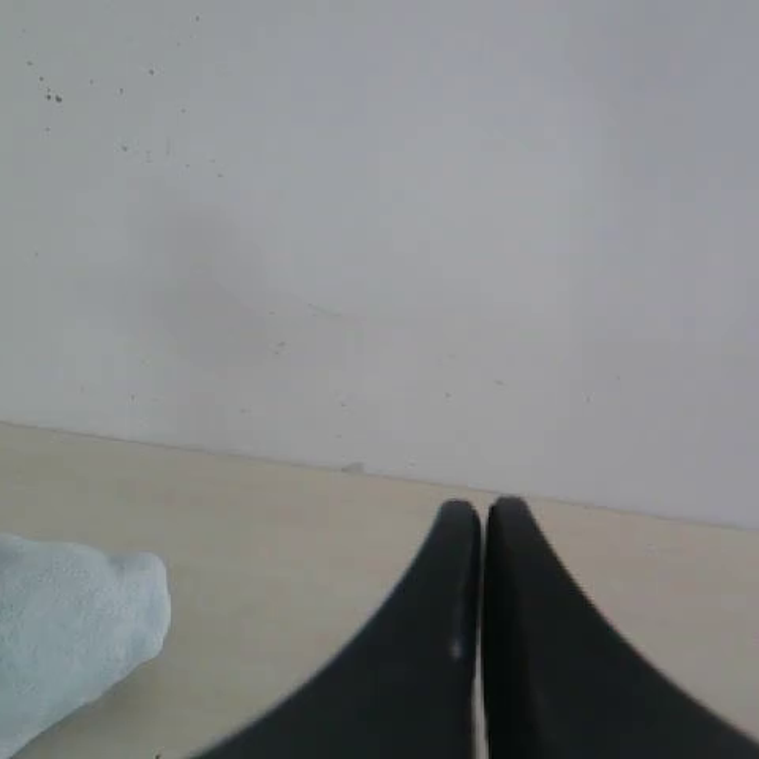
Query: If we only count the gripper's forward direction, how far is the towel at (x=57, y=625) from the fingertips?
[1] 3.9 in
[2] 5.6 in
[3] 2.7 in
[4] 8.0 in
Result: [4] 8.0 in
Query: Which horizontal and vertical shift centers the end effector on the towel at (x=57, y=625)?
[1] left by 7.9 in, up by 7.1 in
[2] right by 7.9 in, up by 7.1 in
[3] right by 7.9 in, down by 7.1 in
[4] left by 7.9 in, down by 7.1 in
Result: [4] left by 7.9 in, down by 7.1 in
